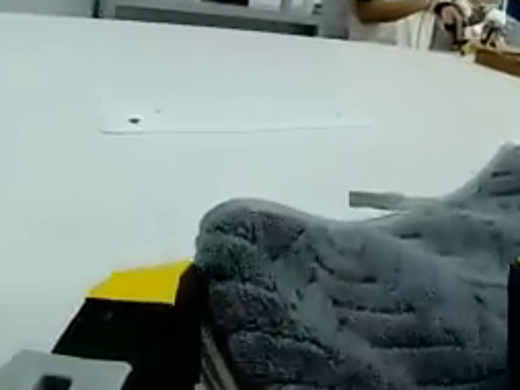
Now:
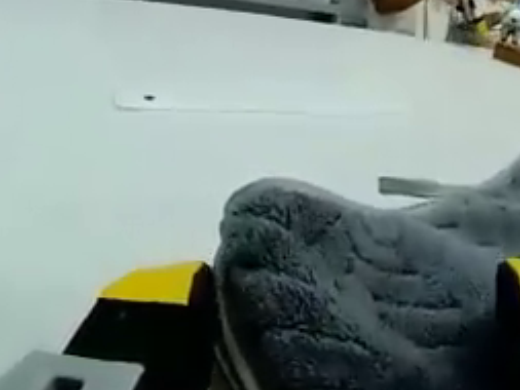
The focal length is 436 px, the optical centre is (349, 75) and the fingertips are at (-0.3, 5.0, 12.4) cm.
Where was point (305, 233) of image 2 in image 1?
[269, 248]
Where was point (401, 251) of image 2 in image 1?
[363, 261]
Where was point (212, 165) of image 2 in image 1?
[192, 183]
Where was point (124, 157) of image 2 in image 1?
[110, 178]
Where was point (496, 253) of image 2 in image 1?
[458, 262]
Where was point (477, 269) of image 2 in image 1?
[435, 277]
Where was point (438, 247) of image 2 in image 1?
[397, 257]
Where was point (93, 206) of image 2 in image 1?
[81, 224]
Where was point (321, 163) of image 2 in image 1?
[294, 180]
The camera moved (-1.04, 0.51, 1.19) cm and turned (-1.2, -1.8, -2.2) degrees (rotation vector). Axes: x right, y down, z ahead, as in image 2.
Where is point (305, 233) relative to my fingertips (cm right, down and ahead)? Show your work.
In image 1: (269, 248)
Lens distortion: too large to triangulate
Depth by eye ≈ 11.1 cm
Right of the camera ≈ -1.2 cm
Down from the camera ≈ 4.3 cm
From the fingertips = (right, down, depth) − fingertips = (-1.2, 4.3, 11.1) − (-0.3, 5.0, 12.4) = (-0.9, -0.7, -1.3) cm
Between the fingers? yes
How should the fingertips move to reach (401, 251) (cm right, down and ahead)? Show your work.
In image 1: (363, 261)
Lens distortion: too large to triangulate
Depth by eye ≈ 13.1 cm
Right of the camera ≈ 1.7 cm
Down from the camera ≈ 5.7 cm
From the fingertips = (right, down, depth) − fingertips = (1.7, 5.7, 13.1) − (-0.3, 5.0, 12.4) = (2.0, 0.7, 0.7) cm
Between the fingers? maybe
